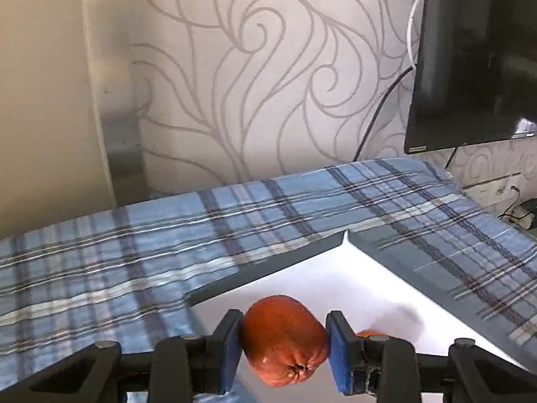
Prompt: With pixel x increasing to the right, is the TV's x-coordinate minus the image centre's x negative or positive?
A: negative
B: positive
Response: B: positive

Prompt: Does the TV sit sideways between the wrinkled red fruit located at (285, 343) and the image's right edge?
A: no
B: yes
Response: B: yes

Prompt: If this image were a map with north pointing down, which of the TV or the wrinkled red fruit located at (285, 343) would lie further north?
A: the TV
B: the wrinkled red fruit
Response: B: the wrinkled red fruit

